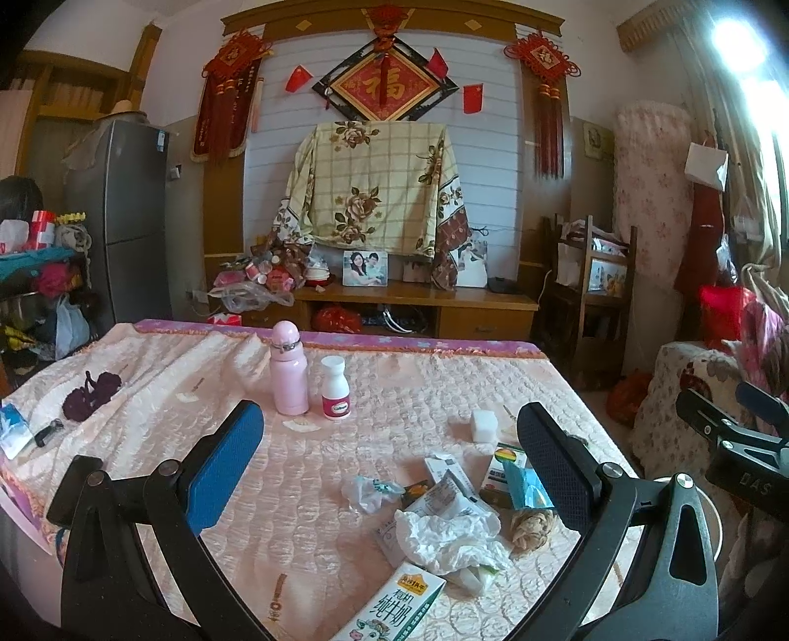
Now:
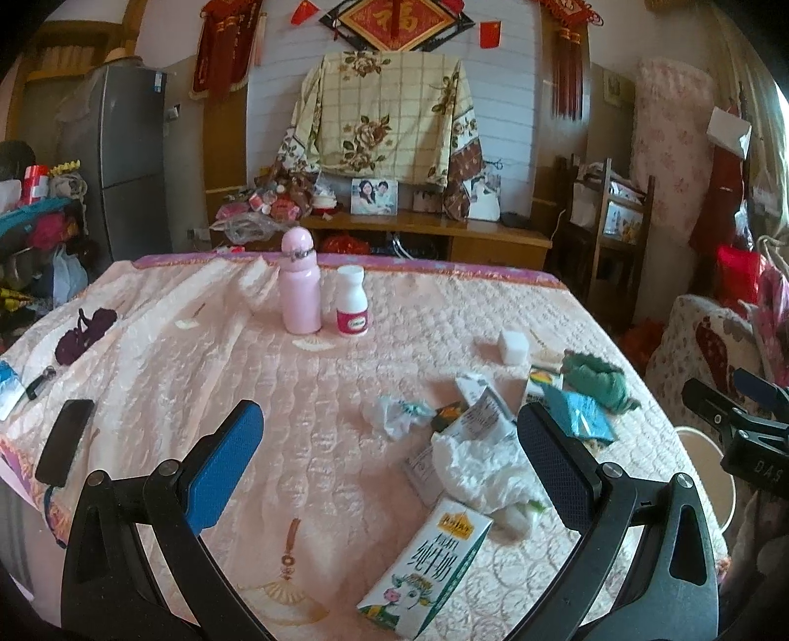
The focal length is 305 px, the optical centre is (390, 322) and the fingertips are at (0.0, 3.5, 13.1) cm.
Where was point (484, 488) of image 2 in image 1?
[439, 555]
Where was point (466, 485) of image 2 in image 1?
[422, 553]
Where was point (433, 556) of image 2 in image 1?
[391, 607]
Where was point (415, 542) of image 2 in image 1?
[378, 595]
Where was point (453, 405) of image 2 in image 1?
[421, 483]
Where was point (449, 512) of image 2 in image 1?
[407, 573]
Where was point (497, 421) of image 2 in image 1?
[454, 499]
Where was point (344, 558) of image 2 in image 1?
[322, 606]
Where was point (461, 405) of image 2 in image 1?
[429, 482]
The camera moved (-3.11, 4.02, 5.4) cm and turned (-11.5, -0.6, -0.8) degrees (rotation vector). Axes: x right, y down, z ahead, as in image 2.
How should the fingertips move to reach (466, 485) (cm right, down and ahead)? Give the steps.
In image 1: (422, 553)
Lens distortion: too large to triangulate
Depth ≈ 21.6 cm
Right of the camera ≈ 6.2 cm
Down from the camera ≈ 13.3 cm
From the fingertips = (right, down, depth) - fingertips = (6.2, 13.3, 21.6) - (0.0, 3.5, 13.1) = (6.2, 9.8, 8.5) cm
Between the fingers? no
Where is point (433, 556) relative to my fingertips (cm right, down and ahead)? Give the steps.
In image 1: (391, 607)
Lens distortion: too large to triangulate
Depth ≈ 17.0 cm
Right of the camera ≈ 3.1 cm
Down from the camera ≈ 17.0 cm
From the fingertips = (right, down, depth) - fingertips = (3.1, 17.0, 17.0) - (0.0, 3.5, 13.1) = (3.1, 13.5, 3.9) cm
Between the fingers? no
